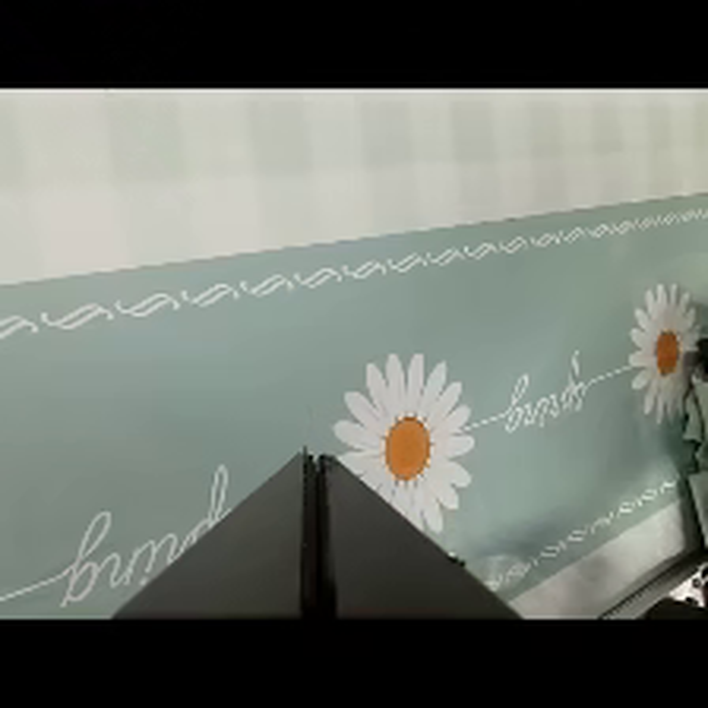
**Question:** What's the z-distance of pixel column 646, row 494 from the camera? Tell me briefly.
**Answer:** Around 621 mm.

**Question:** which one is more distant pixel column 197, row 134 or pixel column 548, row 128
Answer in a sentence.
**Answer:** Pixel column 548, row 128 sits farther back.

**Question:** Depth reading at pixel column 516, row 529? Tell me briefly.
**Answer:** 522 mm from the camera.

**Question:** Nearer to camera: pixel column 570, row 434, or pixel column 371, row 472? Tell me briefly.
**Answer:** Pixel column 371, row 472.

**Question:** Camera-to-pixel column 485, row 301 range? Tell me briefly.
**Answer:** Depth: 503 mm.

